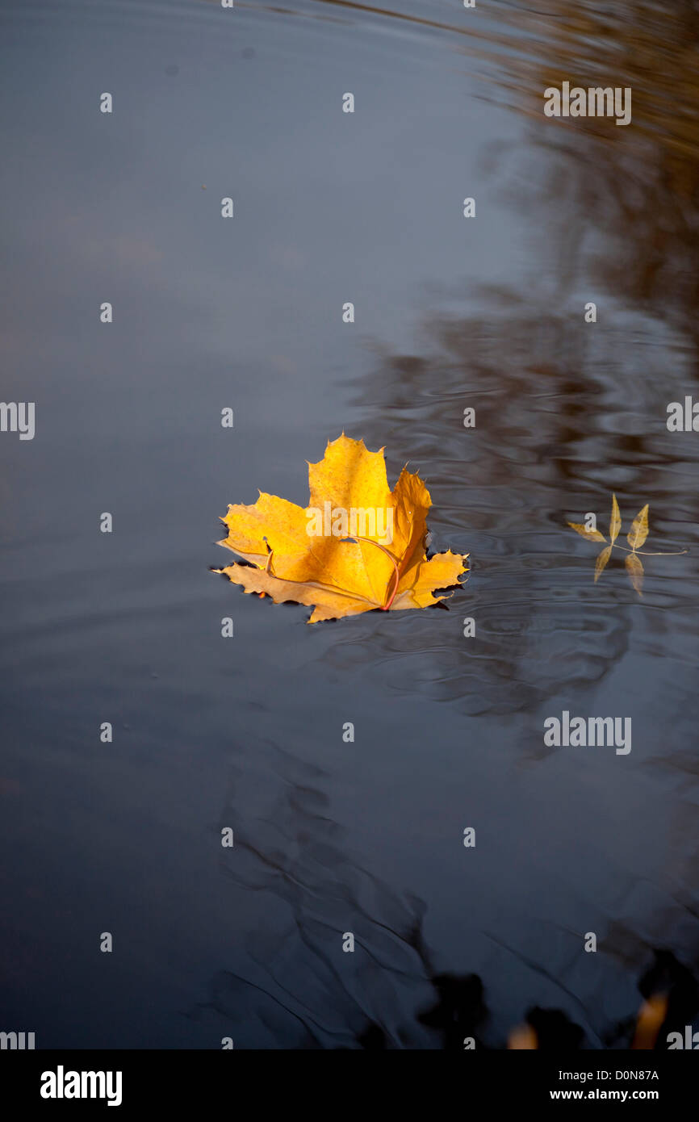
Question: What's the actual width across the yellow maple leaf in inches?
Answer: 5.9

Question: What's the actual width across the small pale leaf sprig in inches?
Answer: 2.4

Question: distance from camera to the yellow maple leaf in inches?
Answer: 33.0

Question: If I'm looking through this camera, how far away is the small pale leaf sprig in inches?
Answer: 36.0

